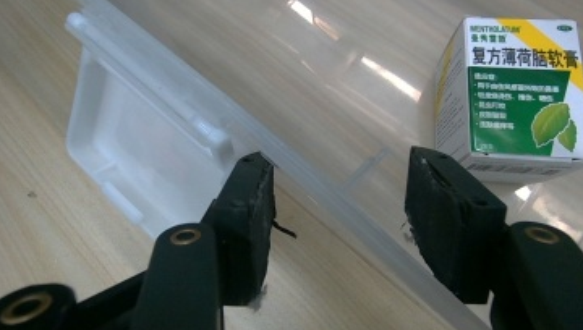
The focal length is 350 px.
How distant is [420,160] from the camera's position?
0.093 meters

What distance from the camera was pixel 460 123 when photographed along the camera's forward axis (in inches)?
5.50

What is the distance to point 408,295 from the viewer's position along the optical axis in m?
0.163

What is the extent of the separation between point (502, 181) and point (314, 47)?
0.123m

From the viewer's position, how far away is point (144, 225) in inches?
7.24

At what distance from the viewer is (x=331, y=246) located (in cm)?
17.3

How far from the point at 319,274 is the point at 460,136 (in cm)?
9.0

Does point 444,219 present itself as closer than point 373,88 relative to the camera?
Yes

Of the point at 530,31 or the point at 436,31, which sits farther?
the point at 436,31

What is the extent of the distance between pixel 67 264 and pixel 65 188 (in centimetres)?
4.0

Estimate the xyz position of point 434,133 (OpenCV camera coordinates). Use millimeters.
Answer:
(75, -16, 179)

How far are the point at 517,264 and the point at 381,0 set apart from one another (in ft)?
0.614

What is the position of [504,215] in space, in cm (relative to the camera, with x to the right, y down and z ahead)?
(4.3, 1.0, 6.9)

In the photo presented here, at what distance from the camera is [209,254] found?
6.4 centimetres

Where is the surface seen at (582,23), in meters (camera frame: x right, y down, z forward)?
(0.167, -0.081, 0.189)

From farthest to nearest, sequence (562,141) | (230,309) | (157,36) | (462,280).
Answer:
(157,36), (230,309), (562,141), (462,280)

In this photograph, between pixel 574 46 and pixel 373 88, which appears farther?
pixel 373 88

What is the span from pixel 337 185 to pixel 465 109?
7.2 cm

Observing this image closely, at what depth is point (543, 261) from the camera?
0.059 metres

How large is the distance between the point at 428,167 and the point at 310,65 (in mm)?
127

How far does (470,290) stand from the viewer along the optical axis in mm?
75

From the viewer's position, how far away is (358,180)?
180mm

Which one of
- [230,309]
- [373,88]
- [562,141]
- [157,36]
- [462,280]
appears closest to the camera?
[462,280]
